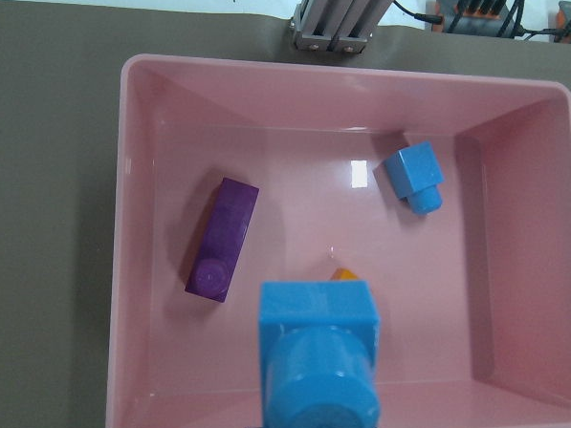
Figure out whether the spot at pixel [340, 332] or the spot at pixel [15, 117] is nearer the camera.
A: the spot at pixel [340, 332] B: the spot at pixel [15, 117]
Answer: A
Tell me the distance from the camera to the spot at pixel [52, 154].
A: 116 millimeters B: 204 millimeters C: 361 millimeters
Answer: C
Find the depth of the spot at pixel [382, 45].
A: 233 millimeters B: 422 millimeters
Answer: B
Looking at this photo, what's the depth of the spot at pixel [239, 90]?
A: 692 millimeters B: 324 millimeters
Answer: B
What's the straight distance from the spot at pixel [379, 10] over to the spot at pixel [382, 45]?
A: 37 millimeters B: 71 millimeters C: 137 millimeters D: 261 millimeters
Answer: B
Give me the direct distance from the spot at pixel [340, 332] to the spot at pixel [15, 117].
A: 214 millimeters B: 347 millimeters C: 564 millimeters D: 915 millimeters
Answer: B
